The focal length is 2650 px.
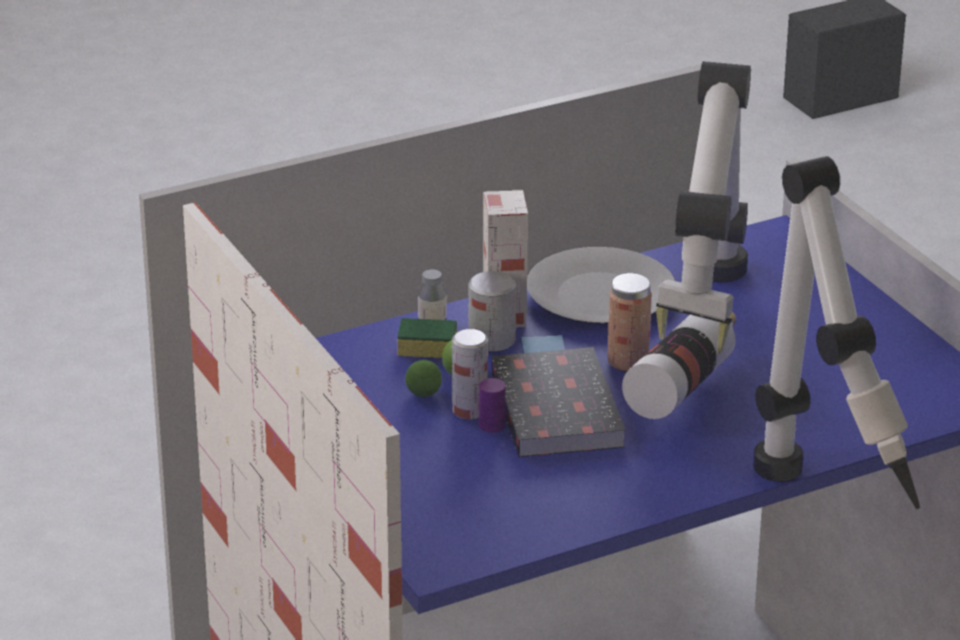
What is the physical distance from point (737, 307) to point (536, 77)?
2766 mm

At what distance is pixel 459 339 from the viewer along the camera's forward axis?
3.959 metres

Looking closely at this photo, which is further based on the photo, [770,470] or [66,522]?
[66,522]

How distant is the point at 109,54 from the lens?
7097mm

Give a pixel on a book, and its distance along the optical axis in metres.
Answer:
(558, 402), 3.999 metres

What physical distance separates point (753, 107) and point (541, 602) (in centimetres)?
217.8

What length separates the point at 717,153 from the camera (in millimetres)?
3996

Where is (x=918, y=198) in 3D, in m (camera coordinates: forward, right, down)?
(6.418, 1.062, -0.294)

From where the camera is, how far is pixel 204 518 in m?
4.290

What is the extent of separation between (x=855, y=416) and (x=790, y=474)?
0.336m

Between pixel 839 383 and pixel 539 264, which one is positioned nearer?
pixel 839 383

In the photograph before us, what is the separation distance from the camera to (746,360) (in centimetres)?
416.2

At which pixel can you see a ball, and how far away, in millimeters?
[423, 378], 4033 millimeters

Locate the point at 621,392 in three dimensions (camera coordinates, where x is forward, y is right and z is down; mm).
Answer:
(4082, 218, 112)

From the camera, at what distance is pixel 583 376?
4.062 m

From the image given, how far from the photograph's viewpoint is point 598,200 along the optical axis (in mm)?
4756

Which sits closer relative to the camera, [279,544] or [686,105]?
[279,544]

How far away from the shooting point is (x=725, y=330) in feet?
13.104

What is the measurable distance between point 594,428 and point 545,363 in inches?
7.64
